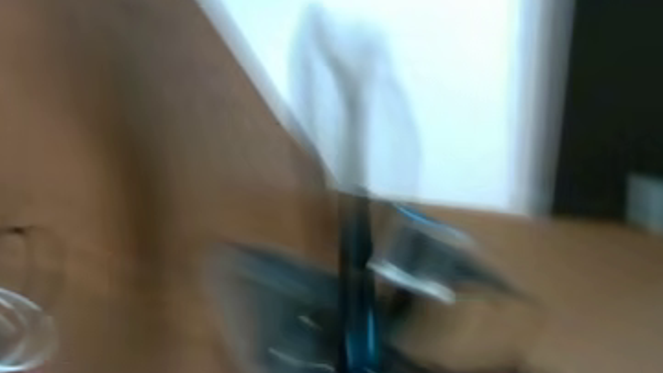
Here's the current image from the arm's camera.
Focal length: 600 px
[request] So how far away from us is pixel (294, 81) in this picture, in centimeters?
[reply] ~82 centimeters
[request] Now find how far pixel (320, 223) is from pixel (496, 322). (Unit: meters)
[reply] ~0.37 meters
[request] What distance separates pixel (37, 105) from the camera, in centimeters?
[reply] ~50 centimeters
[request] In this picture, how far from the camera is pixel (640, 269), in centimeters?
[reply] ~97 centimeters
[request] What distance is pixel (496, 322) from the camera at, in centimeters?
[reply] ~101 centimeters
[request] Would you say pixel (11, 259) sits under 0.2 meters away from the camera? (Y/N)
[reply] N
